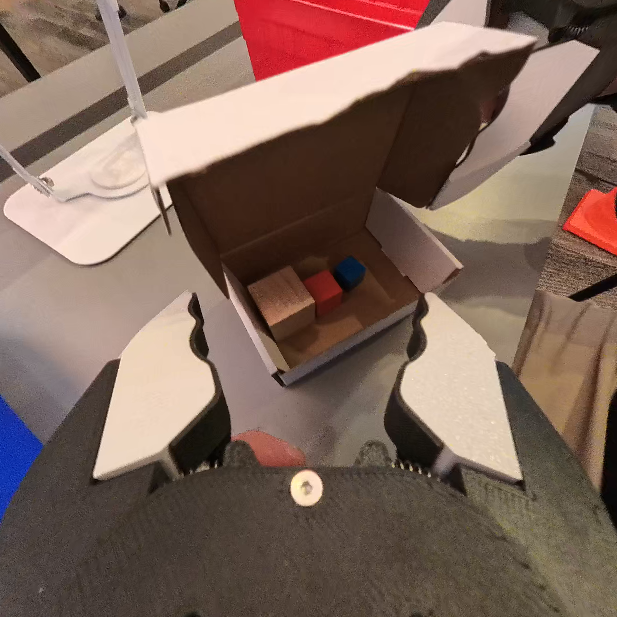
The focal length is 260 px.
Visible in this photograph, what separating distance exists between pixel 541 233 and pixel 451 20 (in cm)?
21.9

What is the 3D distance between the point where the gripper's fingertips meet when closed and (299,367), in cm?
6.1

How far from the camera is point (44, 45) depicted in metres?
1.974

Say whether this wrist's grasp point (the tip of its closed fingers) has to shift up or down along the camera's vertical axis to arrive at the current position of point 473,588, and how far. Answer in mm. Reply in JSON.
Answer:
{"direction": "down", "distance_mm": 52}

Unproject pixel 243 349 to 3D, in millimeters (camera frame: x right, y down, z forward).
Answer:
(-56, 35, 221)

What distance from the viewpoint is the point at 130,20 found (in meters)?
2.133

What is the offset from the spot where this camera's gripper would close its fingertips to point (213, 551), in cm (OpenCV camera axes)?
(-1.5, 4.9, -10.1)

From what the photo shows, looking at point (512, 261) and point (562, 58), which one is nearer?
point (562, 58)

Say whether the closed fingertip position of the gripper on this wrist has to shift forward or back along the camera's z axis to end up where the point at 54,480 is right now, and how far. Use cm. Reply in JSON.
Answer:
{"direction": "back", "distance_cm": 8.9}

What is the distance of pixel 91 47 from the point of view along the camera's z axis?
1.946 metres

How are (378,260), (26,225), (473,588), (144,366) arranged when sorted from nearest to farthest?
(473,588) → (144,366) → (378,260) → (26,225)

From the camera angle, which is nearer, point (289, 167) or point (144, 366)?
point (144, 366)

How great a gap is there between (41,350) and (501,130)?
14.63 inches

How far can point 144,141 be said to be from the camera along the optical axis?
0.282 feet

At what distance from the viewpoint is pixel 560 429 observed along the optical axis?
0.204 meters

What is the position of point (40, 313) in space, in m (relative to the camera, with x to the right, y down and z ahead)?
(-0.247, 0.005, 0.238)

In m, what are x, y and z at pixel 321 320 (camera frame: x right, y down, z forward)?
(0.011, 0.011, 0.227)

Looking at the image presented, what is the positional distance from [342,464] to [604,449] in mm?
183

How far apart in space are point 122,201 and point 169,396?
31.5cm

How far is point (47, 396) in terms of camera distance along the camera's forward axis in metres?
0.207

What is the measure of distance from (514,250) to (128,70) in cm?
43.9

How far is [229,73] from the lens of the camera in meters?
0.414

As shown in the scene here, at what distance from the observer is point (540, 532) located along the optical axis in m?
0.047

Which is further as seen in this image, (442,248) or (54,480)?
(442,248)

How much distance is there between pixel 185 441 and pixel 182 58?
615 millimetres

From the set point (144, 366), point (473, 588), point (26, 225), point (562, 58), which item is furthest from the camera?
point (26, 225)

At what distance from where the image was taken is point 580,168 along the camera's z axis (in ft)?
4.385
